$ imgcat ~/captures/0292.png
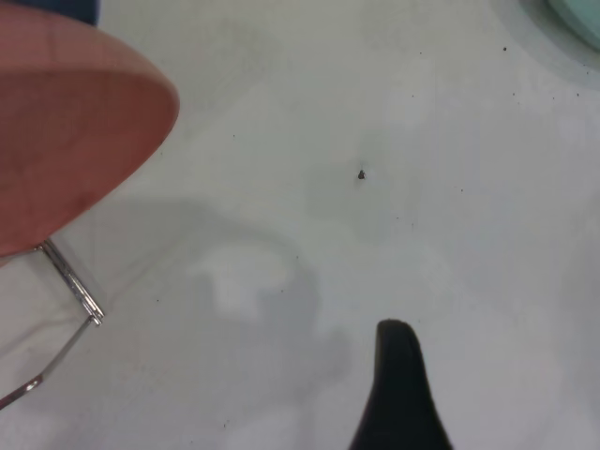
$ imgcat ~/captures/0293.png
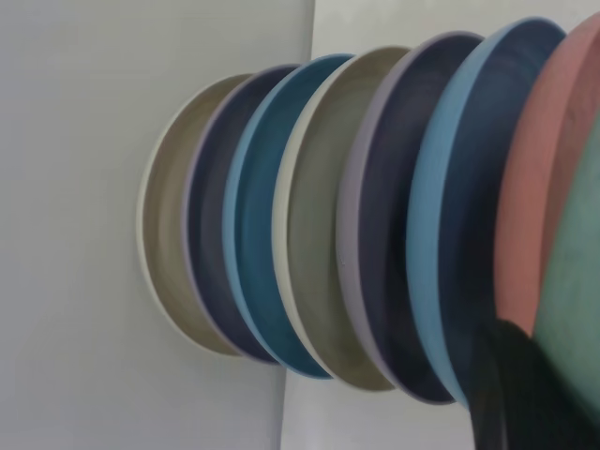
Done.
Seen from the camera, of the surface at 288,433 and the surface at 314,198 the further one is the surface at 288,433.
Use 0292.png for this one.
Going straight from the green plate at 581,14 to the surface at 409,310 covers 206 mm.
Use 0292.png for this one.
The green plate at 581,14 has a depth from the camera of 345 mm.
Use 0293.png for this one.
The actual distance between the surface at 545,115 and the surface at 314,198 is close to 113 mm.
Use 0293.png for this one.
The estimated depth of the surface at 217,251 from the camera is 311 mm.
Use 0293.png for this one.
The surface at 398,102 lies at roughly 246 mm from the camera.
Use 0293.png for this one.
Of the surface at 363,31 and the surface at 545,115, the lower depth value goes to the surface at 545,115.
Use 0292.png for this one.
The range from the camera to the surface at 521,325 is 333 mm.
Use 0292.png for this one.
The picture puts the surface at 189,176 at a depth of 276 mm.
